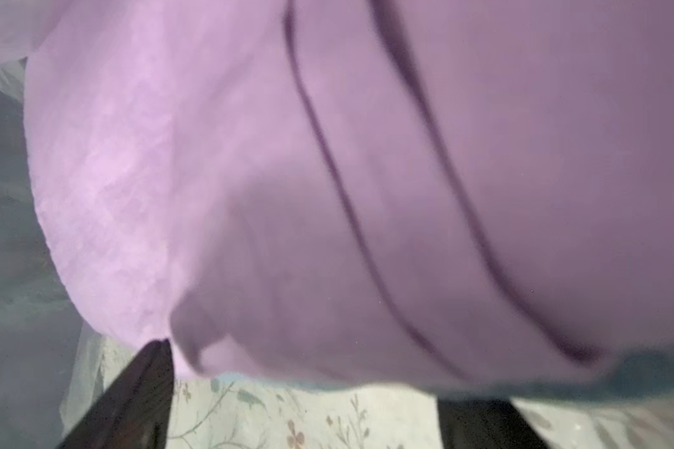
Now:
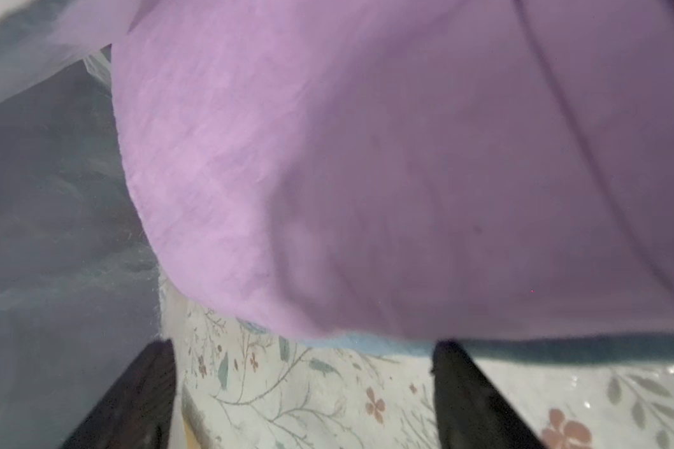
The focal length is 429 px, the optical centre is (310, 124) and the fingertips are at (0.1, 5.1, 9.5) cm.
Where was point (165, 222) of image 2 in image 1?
[70, 252]
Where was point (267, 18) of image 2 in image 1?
[142, 44]
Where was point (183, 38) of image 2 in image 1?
[76, 59]
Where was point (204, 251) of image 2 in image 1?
[103, 283]
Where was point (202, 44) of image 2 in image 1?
[91, 67]
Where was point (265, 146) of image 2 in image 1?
[144, 177]
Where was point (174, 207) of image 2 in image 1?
[76, 237]
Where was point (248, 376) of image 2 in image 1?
[181, 408]
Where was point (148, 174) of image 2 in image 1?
[53, 201]
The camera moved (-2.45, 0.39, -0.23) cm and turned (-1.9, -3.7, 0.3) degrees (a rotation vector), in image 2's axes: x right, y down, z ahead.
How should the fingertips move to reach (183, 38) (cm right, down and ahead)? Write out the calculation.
Same point in image 1: (76, 59)
Lens distortion: small
Corrected for the turn = (76, 59) rotated by (1.9, 3.7, -0.3) degrees = (109, 48)
Shift in x = 109 - 183 = -74 px
Pixels from centre = 109 - 310 = -201 px
Depth = (focal length · move right - pixels from centre · move ahead) / shift = (429 · (-2.45) - (-201) · (-0.23)) / (-74) = (-1051.05 - 46.23) / (-74) = -1097.28 / (-74) = 14.8 cm
Right of the camera ≈ -4.4 cm
Down from the camera ≈ -2.8 cm
From the fingertips = (right, down, depth) - fingertips = (-4.4, -2.8, 14.8) - (0.1, 5.1, 9.5) = (-4.5, -7.9, 5.3) cm
If I closed now, would that point be between the fingertips? no
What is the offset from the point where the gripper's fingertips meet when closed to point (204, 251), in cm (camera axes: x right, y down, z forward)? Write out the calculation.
Same point in image 1: (103, 283)
Lens distortion: small
Corrected for the turn = (103, 283) rotated by (1.9, 3.7, -0.3) degrees = (139, 264)
Shift in x = 139 - 204 = -65 px
Pixels from centre = 139 - 310 = -171 px
Depth = (focal length · move right - pixels from centre · move ahead) / shift = (429 · (-2.45) - (-171) · (-0.23)) / (-65) = (-1051.05 - 39.33) / (-65) = -1090.38 / (-65) = 16.8 cm
Right of the camera ≈ -4.2 cm
Down from the camera ≈ 4.6 cm
From the fingertips = (right, down, depth) - fingertips = (-4.2, 4.6, 16.8) - (0.1, 5.1, 9.5) = (-4.3, -0.5, 7.3) cm
If I closed now, would that point be between the fingertips? no
